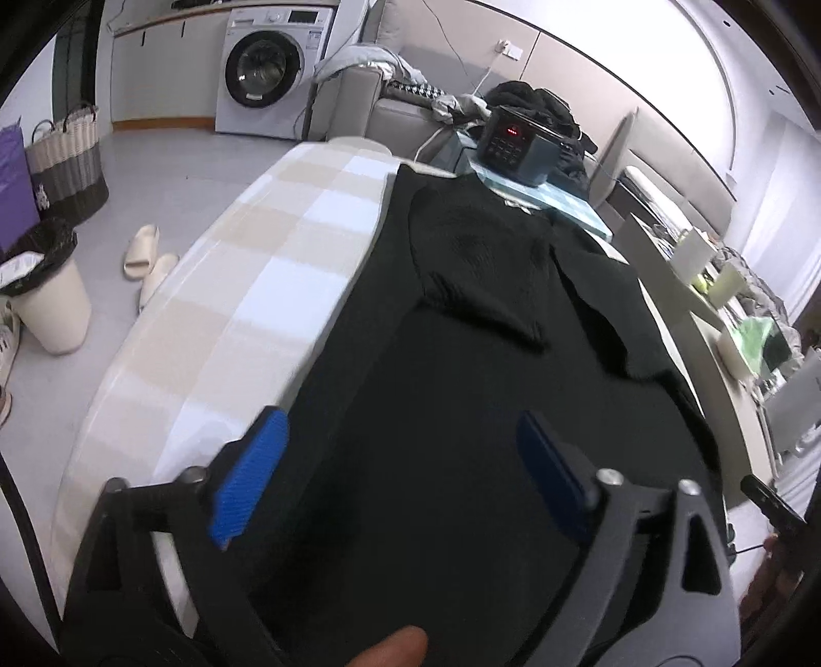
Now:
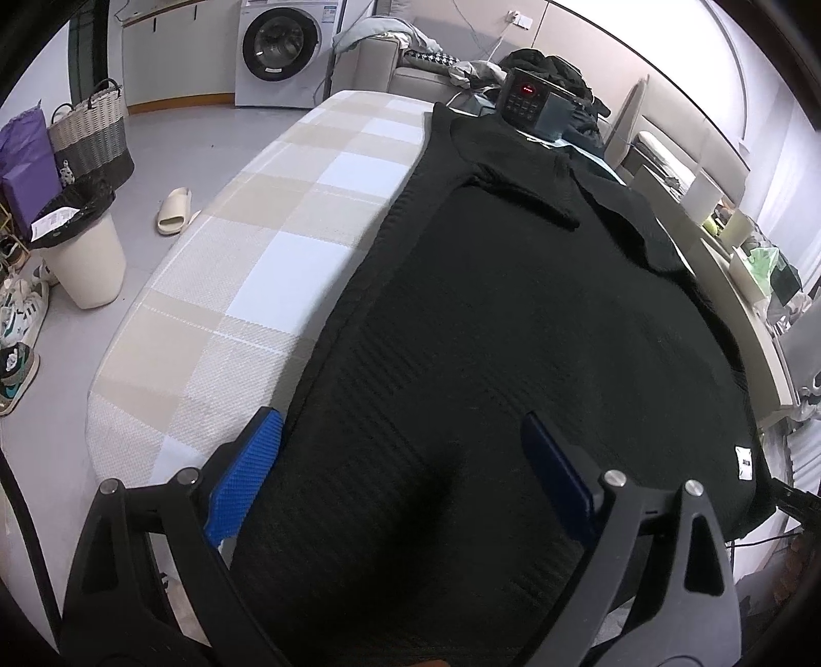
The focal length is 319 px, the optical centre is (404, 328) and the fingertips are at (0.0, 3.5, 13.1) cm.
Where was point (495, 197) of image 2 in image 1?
[451, 320]
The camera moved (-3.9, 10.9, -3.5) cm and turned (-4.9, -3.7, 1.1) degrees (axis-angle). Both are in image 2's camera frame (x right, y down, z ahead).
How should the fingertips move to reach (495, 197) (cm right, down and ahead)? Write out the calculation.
In image 1: (451, 320)
Lens distortion: too large to triangulate
Depth ≈ 29.6 cm
Right of the camera ≈ 9.2 cm
Down from the camera ≈ -13.3 cm
Offset = (right, down, depth) - fingertips = (9.2, -13.3, 29.6) - (0.0, 3.5, 13.1) = (9.2, -16.8, 16.5) cm
Between the fingers? no
